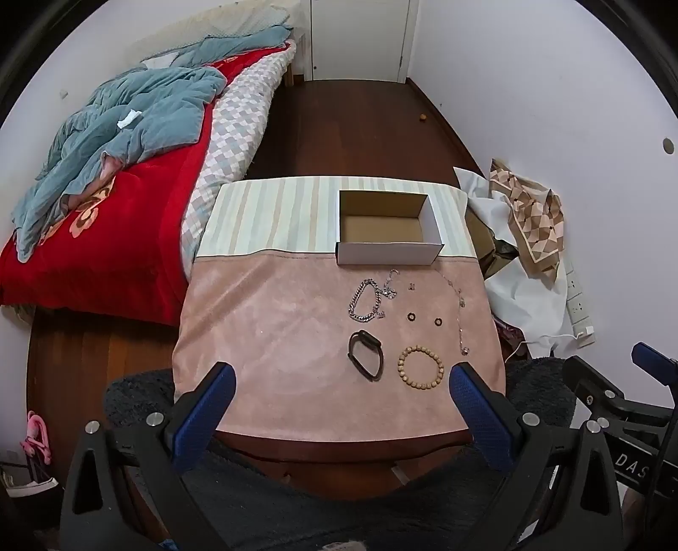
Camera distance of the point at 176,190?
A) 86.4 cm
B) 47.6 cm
B)
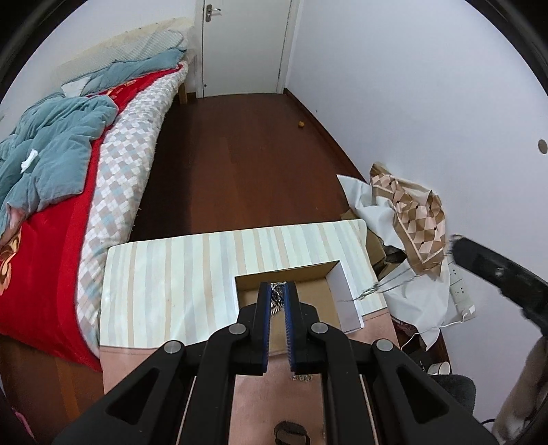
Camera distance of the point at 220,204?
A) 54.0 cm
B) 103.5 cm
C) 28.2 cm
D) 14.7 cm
B)
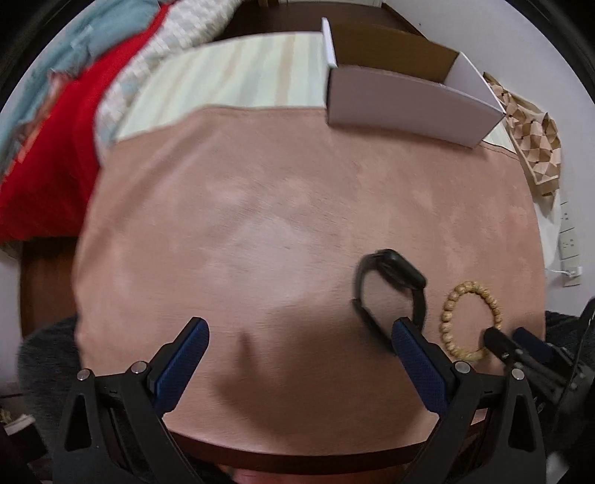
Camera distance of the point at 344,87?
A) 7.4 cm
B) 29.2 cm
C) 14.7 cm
C)
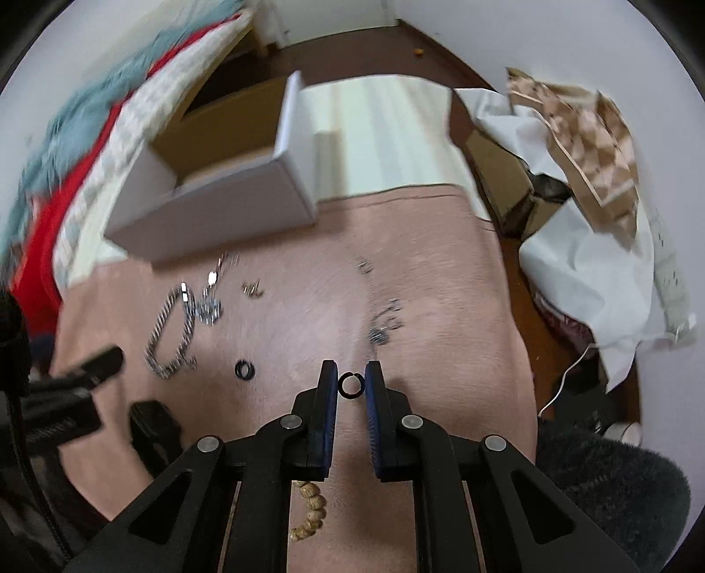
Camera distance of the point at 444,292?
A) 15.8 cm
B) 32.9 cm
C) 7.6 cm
A)
